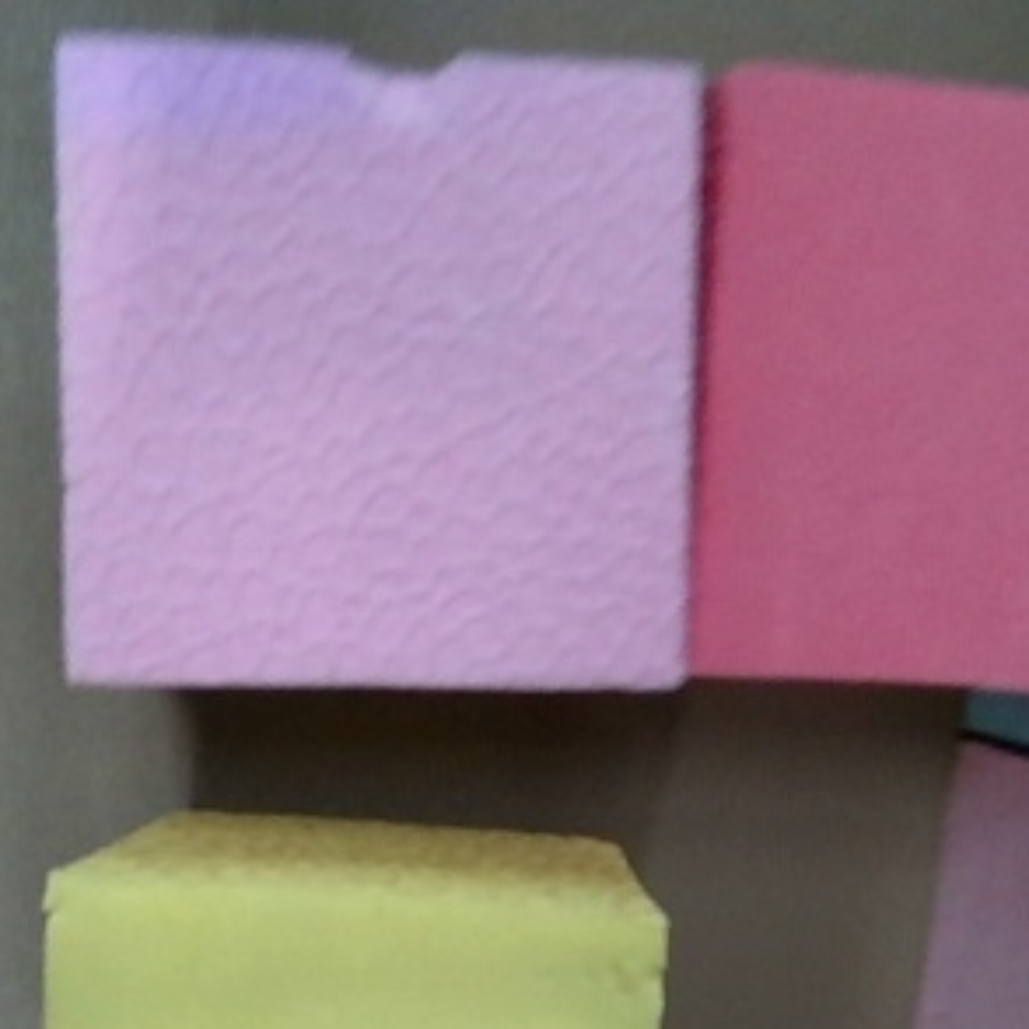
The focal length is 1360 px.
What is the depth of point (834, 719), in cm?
20.0
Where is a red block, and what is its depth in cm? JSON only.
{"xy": [988, 306], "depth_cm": 13.6}
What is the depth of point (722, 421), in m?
0.135
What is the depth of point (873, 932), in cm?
20.4
